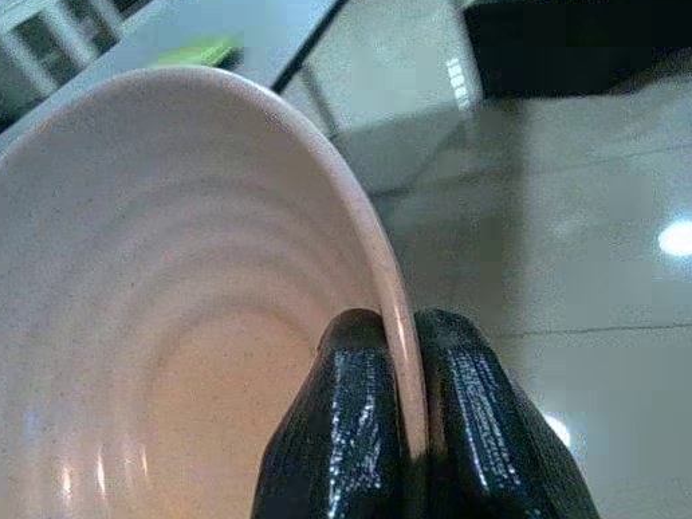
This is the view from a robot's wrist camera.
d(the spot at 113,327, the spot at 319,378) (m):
0.116
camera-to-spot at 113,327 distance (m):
0.165
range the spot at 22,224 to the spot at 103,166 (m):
0.032
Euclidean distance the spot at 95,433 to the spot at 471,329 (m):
0.131
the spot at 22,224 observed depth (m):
0.156
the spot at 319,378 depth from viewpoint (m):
0.070
